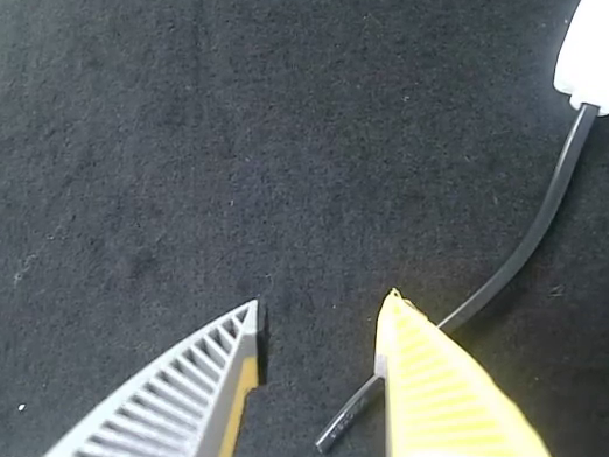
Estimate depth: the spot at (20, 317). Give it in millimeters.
Around 208 mm.
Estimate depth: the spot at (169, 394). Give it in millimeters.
Around 96 mm.
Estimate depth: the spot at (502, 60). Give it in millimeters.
Around 193 mm.
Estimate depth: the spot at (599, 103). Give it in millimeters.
Around 165 mm.
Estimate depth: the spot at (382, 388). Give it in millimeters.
Around 163 mm.
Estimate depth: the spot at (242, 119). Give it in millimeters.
Around 214 mm.
